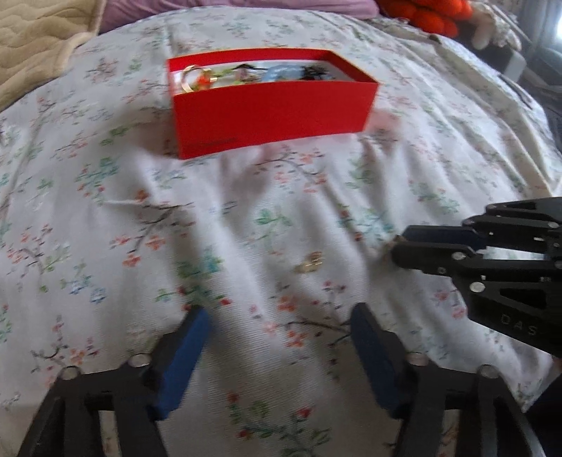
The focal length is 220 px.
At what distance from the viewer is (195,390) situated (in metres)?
0.103

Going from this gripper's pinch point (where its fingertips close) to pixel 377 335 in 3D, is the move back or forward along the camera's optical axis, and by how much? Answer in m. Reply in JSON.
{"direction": "back", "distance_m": 0.045}

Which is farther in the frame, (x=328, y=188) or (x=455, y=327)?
(x=328, y=188)

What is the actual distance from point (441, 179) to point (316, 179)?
0.127m

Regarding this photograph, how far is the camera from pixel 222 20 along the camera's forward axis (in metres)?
0.326

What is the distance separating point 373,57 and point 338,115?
0.283m

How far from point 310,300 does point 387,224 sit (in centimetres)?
8.4

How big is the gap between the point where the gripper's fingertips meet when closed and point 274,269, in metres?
0.025

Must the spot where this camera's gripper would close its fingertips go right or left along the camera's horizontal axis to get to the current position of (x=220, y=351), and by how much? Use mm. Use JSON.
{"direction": "left", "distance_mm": 30}

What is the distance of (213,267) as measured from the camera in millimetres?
140

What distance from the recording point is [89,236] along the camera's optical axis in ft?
0.455

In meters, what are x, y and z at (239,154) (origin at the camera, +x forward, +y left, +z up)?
(0.196, 0.034, 0.065)

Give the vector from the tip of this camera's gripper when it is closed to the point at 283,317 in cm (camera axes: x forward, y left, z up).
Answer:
(0.4, -0.1, -0.9)

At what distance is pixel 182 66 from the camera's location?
0.194 m

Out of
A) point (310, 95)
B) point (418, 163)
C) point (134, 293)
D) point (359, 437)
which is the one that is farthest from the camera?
point (418, 163)

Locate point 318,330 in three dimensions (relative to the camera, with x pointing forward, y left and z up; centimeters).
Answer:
(13.1, -2.0, -5.0)

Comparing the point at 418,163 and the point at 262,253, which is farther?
the point at 418,163

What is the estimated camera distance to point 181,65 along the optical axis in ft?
0.635

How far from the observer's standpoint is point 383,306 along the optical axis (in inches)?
5.44

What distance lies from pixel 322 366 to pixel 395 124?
245 mm

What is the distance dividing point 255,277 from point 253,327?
0.030 meters

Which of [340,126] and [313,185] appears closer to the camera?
[313,185]

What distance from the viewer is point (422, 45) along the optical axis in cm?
41.0

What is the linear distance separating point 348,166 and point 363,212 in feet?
0.150

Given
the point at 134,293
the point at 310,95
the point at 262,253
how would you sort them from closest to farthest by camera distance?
1. the point at 134,293
2. the point at 262,253
3. the point at 310,95

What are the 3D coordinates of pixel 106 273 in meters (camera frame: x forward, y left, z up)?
(0.129, 0.105, -0.022)

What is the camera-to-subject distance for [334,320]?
0.133m
